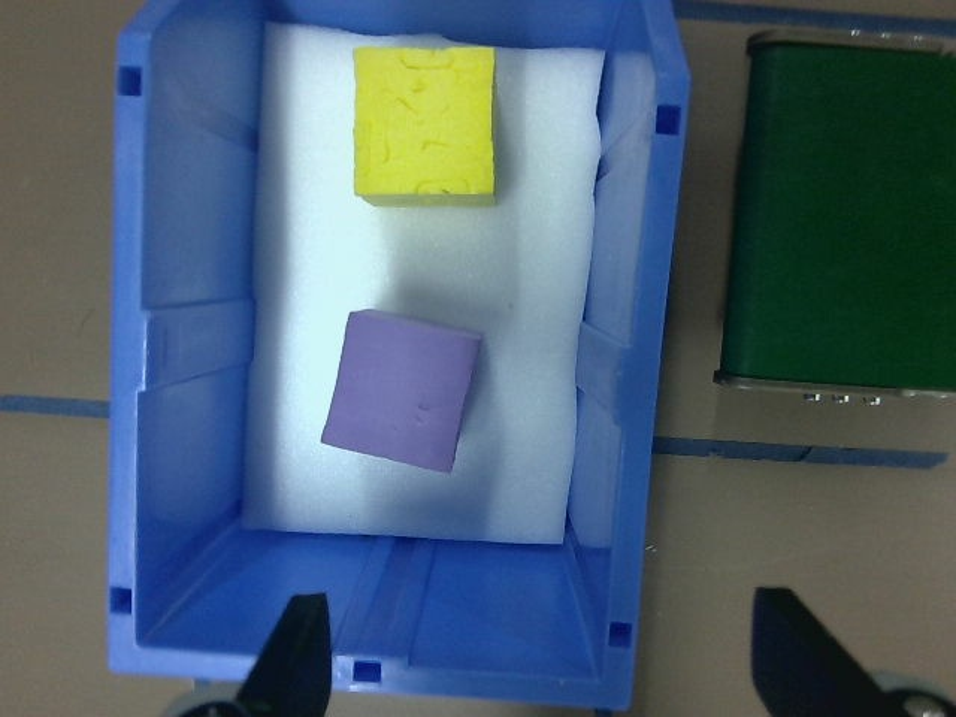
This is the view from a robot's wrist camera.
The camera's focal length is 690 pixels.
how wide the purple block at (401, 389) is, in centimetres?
6 centimetres
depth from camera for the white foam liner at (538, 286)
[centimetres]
35 centimetres
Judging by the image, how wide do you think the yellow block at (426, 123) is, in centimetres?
6 centimetres
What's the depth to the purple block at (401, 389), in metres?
0.30 metres
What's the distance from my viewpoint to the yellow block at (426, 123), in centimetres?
29 centimetres
